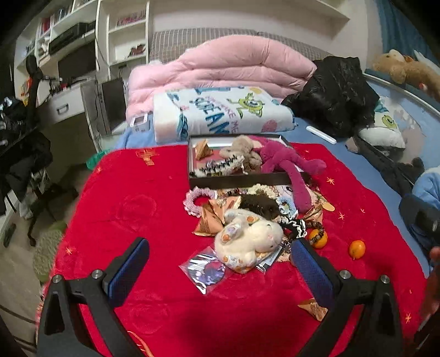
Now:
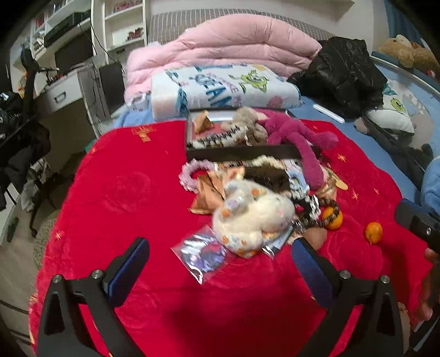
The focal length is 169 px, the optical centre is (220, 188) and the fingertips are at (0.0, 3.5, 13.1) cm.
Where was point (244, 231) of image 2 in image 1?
[241, 251]
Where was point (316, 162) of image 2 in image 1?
[305, 188]
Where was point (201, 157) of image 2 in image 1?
[203, 185]
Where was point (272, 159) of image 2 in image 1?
[265, 186]
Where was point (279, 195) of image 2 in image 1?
[270, 221]
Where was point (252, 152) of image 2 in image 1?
[248, 179]
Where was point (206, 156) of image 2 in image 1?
[207, 184]
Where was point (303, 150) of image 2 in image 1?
[293, 177]
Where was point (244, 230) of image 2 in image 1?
[241, 251]
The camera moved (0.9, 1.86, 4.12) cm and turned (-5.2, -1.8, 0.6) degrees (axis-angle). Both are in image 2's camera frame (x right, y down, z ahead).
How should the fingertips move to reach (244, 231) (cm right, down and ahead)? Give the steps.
In image 1: (241, 251)
Lens distortion: small
With the camera's turn undone = (241, 251) rotated by (5.2, 1.8, -0.6) degrees = (246, 234)
Parallax in y = 234 − 231 = 3 px, too small to triangulate
Depth by eye ≈ 19.1 cm
Right of the camera ≈ 2.8 cm
Down from the camera ≈ 5.0 cm
Offset = (right, down, depth) − fingertips = (2.8, 5.0, 19.1) − (0.0, 3.5, 13.1) = (2.8, 1.5, 6.0) cm
Between the fingers? no
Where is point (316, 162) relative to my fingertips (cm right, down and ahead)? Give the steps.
In image 1: (305, 188)
Lens distortion: too large to triangulate
Depth by eye ≈ 28.3 cm
Right of the camera ≈ 18.4 cm
Down from the camera ≈ -4.9 cm
Offset = (right, down, depth) − fingertips = (18.4, -4.9, 28.3) − (0.0, 3.5, 13.1) = (18.4, -8.4, 15.2) cm
Between the fingers? no
